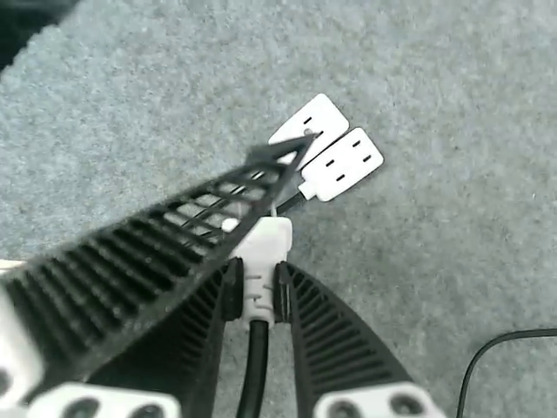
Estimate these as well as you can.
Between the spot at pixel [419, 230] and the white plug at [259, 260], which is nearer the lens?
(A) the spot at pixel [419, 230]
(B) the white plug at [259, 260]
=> (B)
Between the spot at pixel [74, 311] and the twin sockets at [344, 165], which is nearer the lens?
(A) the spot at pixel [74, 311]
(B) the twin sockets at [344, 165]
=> (A)
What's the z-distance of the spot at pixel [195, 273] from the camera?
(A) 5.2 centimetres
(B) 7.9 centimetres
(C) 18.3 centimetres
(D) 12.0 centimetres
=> (B)
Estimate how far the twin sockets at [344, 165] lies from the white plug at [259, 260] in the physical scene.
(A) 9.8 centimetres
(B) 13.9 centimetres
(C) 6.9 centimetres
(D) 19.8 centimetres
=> (B)
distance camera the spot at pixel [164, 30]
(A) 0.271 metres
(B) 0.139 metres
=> (A)
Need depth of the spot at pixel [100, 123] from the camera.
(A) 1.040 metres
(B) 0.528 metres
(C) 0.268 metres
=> (C)
